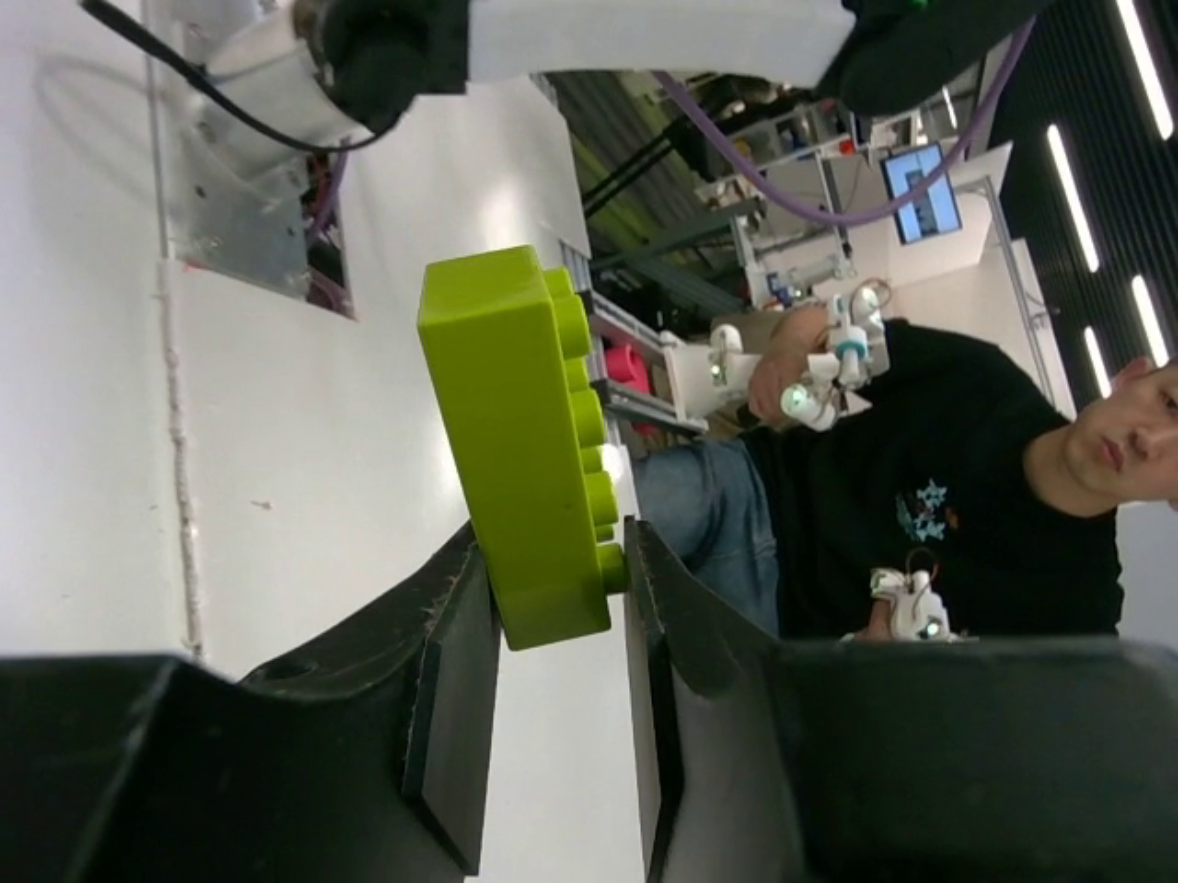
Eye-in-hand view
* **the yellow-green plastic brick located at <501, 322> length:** 6.8cm
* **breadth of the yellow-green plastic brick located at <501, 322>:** 2.4cm
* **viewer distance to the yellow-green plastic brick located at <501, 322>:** 10.1cm
